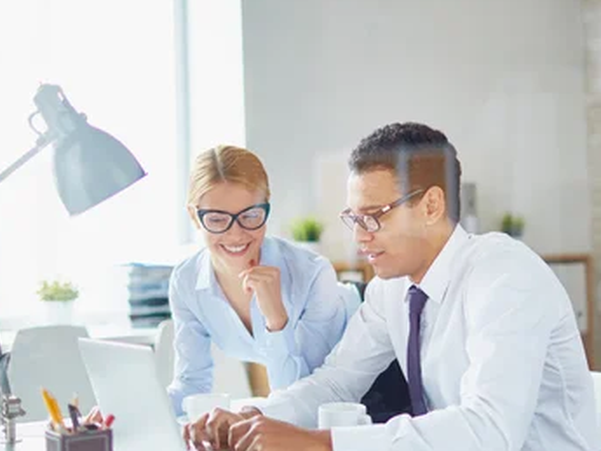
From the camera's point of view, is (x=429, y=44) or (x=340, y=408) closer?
(x=340, y=408)

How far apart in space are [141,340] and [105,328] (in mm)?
118

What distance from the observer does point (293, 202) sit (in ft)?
8.71

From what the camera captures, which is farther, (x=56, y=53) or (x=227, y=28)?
(x=227, y=28)

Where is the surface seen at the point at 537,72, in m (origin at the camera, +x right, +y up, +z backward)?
(0.71, 0.46, -2.74)

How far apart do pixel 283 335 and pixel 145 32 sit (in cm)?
90

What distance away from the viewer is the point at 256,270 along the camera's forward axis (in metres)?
1.85

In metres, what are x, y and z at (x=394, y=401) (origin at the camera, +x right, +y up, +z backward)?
(0.17, -0.32, -1.64)

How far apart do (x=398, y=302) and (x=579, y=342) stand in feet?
1.07

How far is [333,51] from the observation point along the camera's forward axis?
103 inches

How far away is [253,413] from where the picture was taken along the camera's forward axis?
4.17 feet

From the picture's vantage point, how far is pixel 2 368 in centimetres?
202

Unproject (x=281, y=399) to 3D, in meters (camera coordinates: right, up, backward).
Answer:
(-0.03, -0.28, -1.48)

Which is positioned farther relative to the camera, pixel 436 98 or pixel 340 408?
pixel 436 98

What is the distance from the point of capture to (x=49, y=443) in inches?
40.4

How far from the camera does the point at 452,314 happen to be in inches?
57.3

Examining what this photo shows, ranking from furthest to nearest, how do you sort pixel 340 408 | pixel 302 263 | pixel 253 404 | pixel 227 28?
pixel 227 28, pixel 302 263, pixel 253 404, pixel 340 408

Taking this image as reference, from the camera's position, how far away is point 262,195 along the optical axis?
6.26 ft

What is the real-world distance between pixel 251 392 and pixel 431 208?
1292 mm

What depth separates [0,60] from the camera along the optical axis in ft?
6.67

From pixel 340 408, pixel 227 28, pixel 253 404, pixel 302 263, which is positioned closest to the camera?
pixel 340 408

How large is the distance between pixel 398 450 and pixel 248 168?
0.88 metres

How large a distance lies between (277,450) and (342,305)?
831 mm
